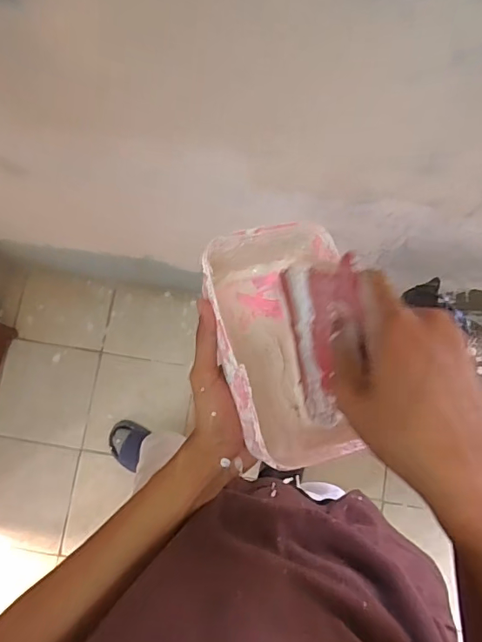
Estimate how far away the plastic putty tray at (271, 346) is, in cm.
41.8
